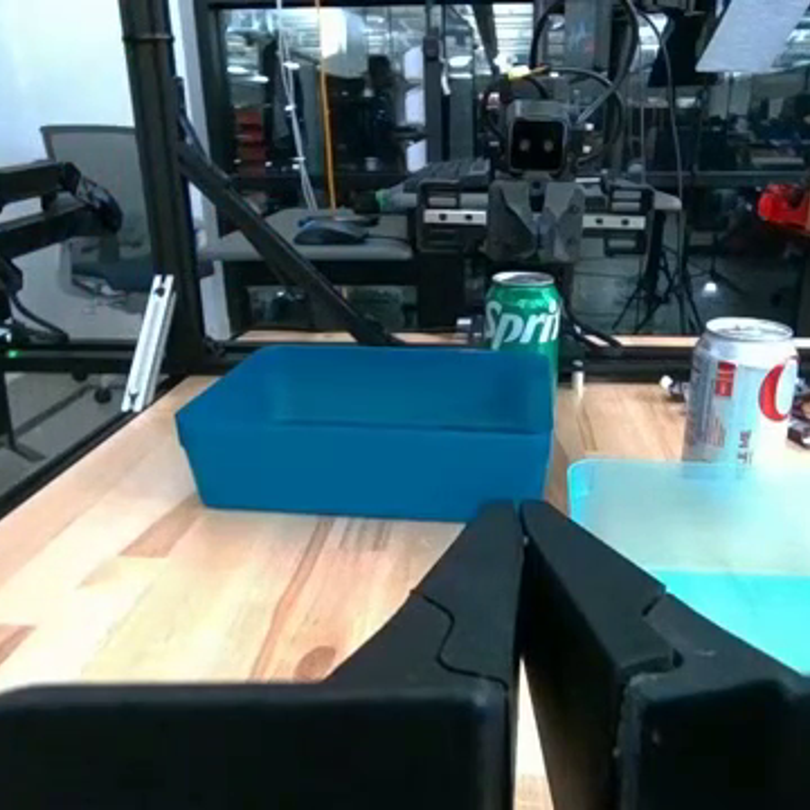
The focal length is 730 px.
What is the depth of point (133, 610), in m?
0.394
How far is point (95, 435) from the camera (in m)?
0.629
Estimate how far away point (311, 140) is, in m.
3.259
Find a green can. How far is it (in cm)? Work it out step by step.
Pixel: (523, 316)
Endpoints: (487, 322), (561, 322)
Apparent size = 561 - 487 = 74 px
Actual size ≈ 6.4 cm
Depth = focal length * actual size / apparent size = 730 * 6.4 / 74 = 63.1 cm
